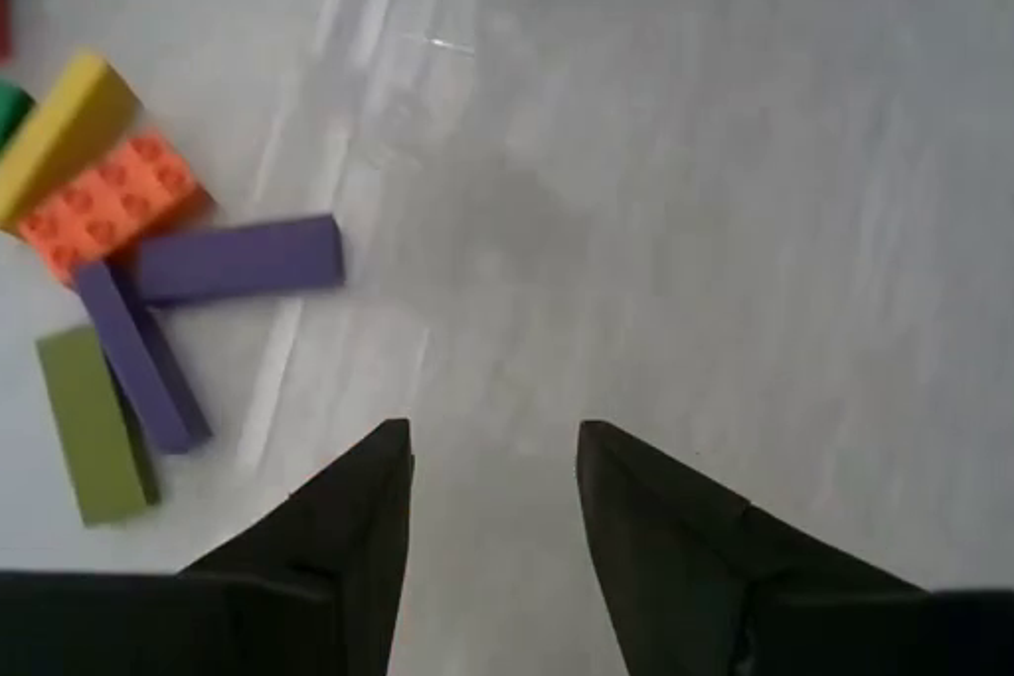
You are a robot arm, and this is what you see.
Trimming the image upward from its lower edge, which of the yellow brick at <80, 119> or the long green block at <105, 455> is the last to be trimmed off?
the yellow brick
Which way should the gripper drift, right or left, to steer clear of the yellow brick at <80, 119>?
right
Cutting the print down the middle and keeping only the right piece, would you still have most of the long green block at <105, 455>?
no
